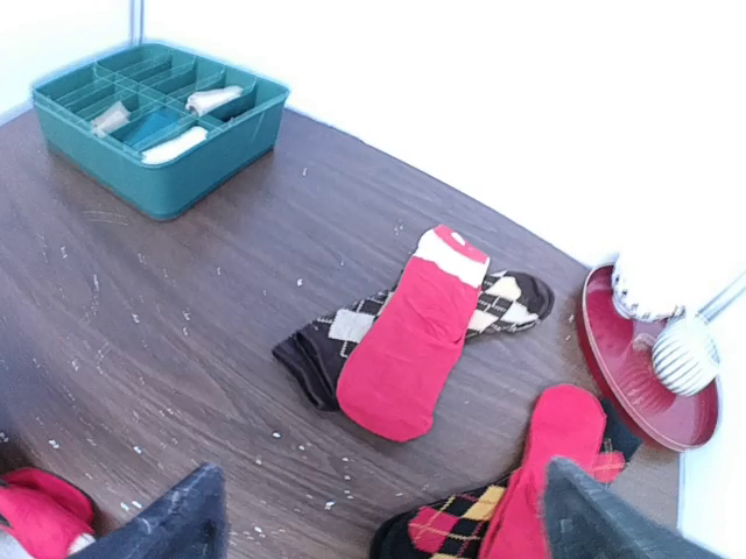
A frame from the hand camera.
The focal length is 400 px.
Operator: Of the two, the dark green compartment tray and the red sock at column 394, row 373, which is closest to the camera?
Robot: the red sock
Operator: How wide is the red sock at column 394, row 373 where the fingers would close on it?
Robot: 3.2 in
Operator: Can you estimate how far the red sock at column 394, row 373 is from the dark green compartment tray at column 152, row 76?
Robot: 21.1 in
